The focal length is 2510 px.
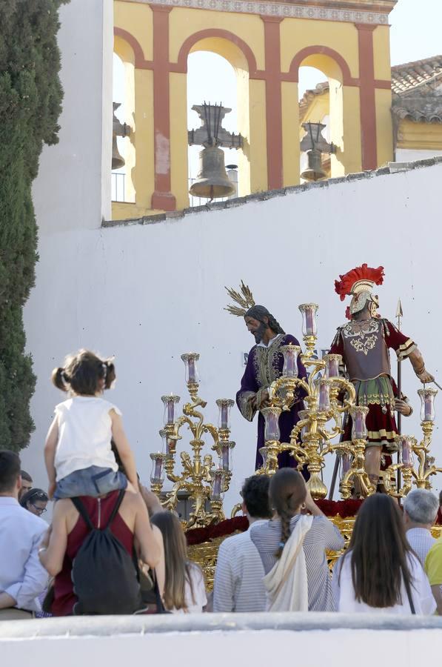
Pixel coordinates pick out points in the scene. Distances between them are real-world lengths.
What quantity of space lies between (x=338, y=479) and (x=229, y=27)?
1478 centimetres

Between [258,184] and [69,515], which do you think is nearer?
[69,515]

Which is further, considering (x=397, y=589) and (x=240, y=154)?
(x=240, y=154)

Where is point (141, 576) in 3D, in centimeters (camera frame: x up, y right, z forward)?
(-75, -25, 782)

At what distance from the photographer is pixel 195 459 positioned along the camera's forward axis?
14828 mm

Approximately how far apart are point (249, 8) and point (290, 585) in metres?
24.2

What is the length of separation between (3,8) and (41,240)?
80.4 inches

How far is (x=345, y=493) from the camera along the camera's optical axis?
13.3m

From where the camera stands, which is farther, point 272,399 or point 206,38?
point 206,38

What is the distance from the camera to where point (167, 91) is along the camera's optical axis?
31.9 m

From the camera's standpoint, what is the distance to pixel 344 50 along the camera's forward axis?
3362 cm

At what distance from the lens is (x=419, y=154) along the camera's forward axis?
3287 centimetres

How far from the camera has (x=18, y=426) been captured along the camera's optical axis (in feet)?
62.5

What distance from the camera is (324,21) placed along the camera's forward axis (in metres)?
34.0

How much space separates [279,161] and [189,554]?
64.0 ft

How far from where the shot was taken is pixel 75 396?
8039 millimetres

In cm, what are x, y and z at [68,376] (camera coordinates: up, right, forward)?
(-14, -49, 804)

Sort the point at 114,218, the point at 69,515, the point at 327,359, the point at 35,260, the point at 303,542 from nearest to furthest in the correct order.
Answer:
the point at 69,515, the point at 303,542, the point at 327,359, the point at 35,260, the point at 114,218

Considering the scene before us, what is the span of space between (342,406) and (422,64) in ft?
78.9

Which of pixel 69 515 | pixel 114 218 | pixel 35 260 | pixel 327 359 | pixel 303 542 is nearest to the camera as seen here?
pixel 69 515

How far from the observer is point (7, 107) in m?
19.6

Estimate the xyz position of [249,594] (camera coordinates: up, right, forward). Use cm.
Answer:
(-99, 11, 952)

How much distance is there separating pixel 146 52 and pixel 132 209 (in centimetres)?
210
